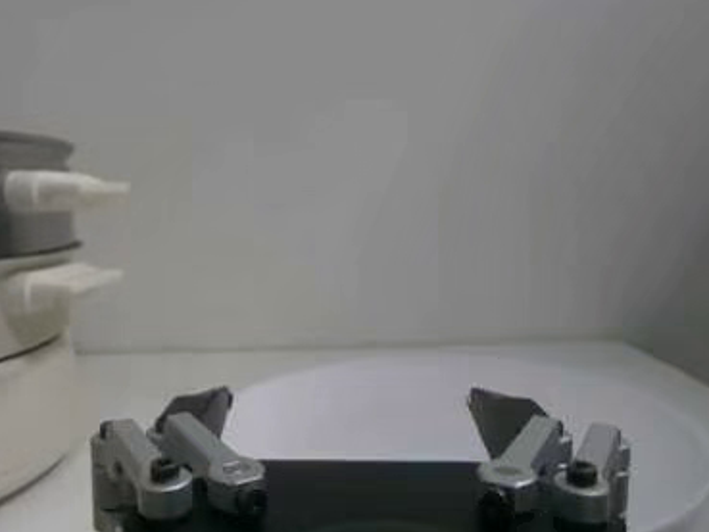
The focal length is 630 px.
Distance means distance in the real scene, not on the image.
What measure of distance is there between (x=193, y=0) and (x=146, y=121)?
143mm

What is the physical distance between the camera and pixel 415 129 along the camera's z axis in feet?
2.320

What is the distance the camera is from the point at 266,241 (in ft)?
2.356

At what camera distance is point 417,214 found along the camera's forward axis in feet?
2.366

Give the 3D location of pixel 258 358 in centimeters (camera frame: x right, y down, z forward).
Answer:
(-10.8, 10.2, 70.0)

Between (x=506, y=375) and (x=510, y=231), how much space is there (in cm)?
22.4

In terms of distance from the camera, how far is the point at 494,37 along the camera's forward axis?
2.282 ft

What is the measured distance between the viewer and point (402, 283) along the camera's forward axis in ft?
2.403

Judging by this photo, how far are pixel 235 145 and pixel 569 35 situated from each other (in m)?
0.390

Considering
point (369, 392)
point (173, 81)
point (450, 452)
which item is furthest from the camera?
point (173, 81)

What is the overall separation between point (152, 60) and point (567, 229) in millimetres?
508

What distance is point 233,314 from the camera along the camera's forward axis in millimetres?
728

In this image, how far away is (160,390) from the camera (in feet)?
1.949

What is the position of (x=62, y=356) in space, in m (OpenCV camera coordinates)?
(-0.200, 0.062, 0.421)

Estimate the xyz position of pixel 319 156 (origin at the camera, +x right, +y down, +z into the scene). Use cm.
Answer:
(-4.0, -12.4, 70.7)

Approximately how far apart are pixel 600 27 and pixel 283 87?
356 mm

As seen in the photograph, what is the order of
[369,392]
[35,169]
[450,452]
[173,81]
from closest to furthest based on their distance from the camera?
[35,169]
[450,452]
[369,392]
[173,81]

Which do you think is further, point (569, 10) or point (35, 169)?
point (569, 10)

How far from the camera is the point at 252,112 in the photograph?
0.697 metres

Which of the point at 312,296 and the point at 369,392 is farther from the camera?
the point at 312,296

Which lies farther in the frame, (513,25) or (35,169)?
(513,25)

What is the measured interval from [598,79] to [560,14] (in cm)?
8.4

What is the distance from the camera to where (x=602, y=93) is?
711 mm
